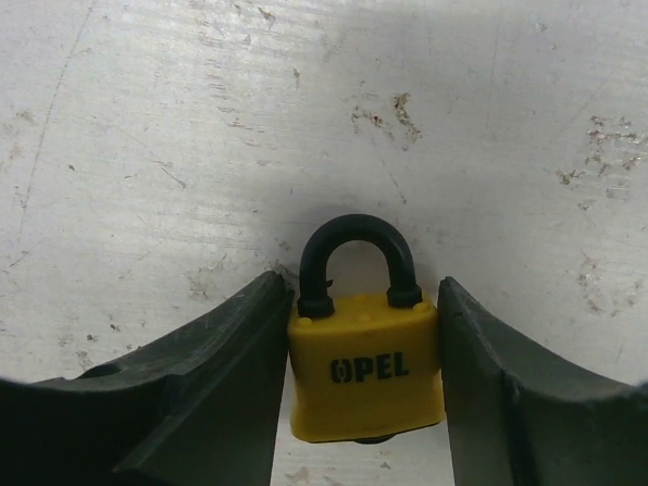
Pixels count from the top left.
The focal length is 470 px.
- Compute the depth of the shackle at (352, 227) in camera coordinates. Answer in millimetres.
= 134
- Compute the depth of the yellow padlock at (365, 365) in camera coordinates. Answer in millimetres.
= 127
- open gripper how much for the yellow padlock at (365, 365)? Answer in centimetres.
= 4.0
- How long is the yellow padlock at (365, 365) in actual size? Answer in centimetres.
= 6.4
